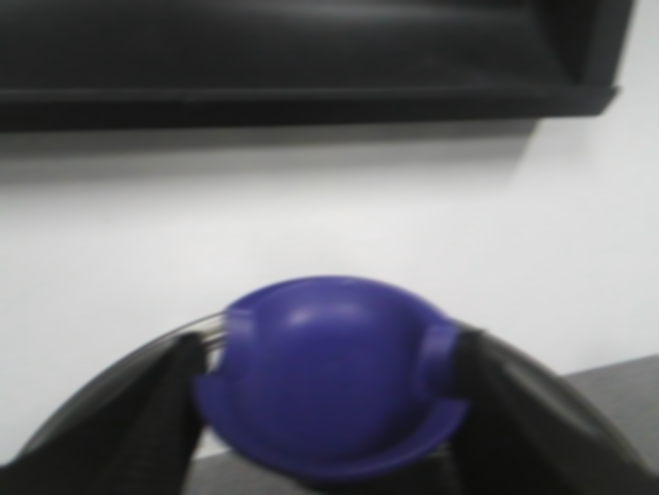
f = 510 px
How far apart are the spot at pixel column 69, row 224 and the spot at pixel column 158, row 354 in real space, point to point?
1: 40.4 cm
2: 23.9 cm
2
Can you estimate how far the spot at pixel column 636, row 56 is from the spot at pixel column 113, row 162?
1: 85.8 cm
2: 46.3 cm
2
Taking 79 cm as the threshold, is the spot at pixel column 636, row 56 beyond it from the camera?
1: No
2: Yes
1
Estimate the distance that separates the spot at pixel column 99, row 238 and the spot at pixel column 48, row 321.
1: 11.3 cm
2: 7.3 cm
2
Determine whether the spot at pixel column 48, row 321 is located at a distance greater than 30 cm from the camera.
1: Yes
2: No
1
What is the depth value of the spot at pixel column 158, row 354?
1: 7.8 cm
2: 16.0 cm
2
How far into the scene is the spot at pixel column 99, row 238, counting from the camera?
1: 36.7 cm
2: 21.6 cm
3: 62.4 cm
1
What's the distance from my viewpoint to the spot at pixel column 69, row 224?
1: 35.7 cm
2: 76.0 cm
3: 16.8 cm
1
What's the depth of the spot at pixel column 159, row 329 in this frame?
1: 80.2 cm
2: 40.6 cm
2
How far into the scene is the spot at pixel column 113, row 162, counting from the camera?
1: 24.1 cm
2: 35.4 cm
2
